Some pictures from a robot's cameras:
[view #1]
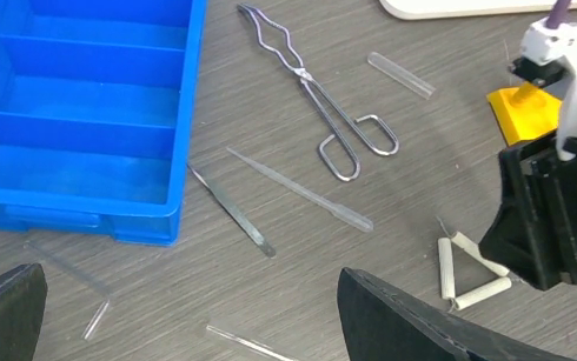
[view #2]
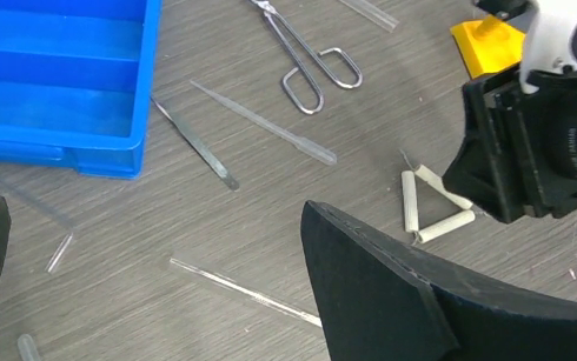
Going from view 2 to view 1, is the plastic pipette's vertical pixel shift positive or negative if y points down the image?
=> positive
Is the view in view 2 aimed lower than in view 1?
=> yes
